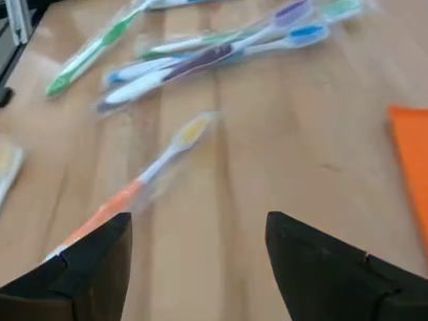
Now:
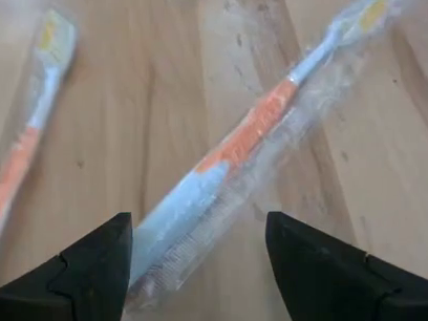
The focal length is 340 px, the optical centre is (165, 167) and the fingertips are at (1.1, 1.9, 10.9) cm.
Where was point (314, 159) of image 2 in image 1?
[144, 236]
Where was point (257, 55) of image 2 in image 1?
[130, 160]
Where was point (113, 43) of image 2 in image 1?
[46, 158]
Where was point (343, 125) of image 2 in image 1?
[165, 210]
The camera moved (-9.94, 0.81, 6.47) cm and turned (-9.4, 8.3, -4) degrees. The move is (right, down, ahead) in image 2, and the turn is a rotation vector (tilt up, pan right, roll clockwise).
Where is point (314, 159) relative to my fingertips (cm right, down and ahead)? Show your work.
Same point in image 1: (144, 236)
Lens distortion: small
Corrected for the turn = (144, 236) rotated by (9.4, -8.3, 4) degrees = (92, 177)
Shift in x = 92 - 314 = -222 px
Pixels from centre = 92 - 165 = -73 px
Depth = (focal length · move right - pixels from centre · move ahead) / shift = (340 · (-9.94) - (-73) · 6.47) / (-222) = (-3379.6 - (-472.31)) / (-222) = -2907.29 / (-222) = 13.1 cm
Right of the camera = (x - centre x) · depth / focal length = (314 - 165) · 13.1 / 340 = 5.7 cm
Down from the camera = (y - centre y) · depth / focal length = (159 - 167) · 13.1 / 340 = -0.3 cm
From the fingertips = (right, down, depth) - fingertips = (5.7, -0.3, 13.1) - (1.1, 1.9, 10.9) = (4.6, -2.2, 2.2) cm
Would closing now pinch that exact spot? no
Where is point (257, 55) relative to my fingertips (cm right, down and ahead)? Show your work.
Same point in image 1: (130, 160)
Lens distortion: small
Corrected for the turn = (130, 160) rotated by (9.4, -8.3, 4) degrees = (81, 98)
Shift in x = 81 - 257 = -176 px
Pixels from centre = 81 - 165 = -84 px
Depth = (focal length · move right - pixels from centre · move ahead) / shift = (340 · (-9.94) - (-84) · 6.47) / (-176) = (-3379.6 - (-543.48)) / (-176) = -2836.12 / (-176) = 16.1 cm
Right of the camera = (x - centre x) · depth / focal length = (257 - 165) · 16.1 / 340 = 4.4 cm
Down from the camera = (y - centre y) · depth / focal length = (55 - 167) · 16.1 / 340 = -5.3 cm
From the fingertips = (right, down, depth) - fingertips = (4.4, -5.3, 16.1) - (1.1, 1.9, 10.9) = (3.3, -7.2, 5.2) cm
Would closing now pinch that exact spot? no
